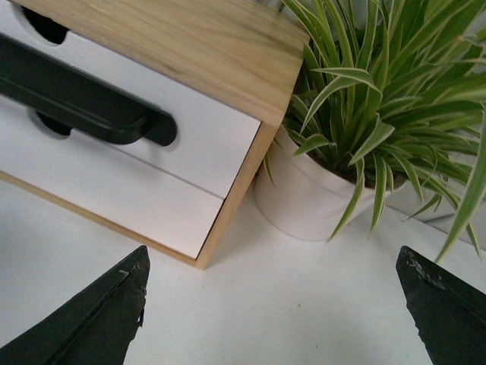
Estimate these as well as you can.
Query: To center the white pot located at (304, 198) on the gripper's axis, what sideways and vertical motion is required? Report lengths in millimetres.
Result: Go 64 millimetres right and 125 millimetres down.
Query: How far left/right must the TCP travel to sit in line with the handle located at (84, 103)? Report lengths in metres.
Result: About 0.117 metres left, I think.
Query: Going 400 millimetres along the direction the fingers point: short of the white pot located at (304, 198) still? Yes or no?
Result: No
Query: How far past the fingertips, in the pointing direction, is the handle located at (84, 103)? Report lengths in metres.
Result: About 0.130 metres.
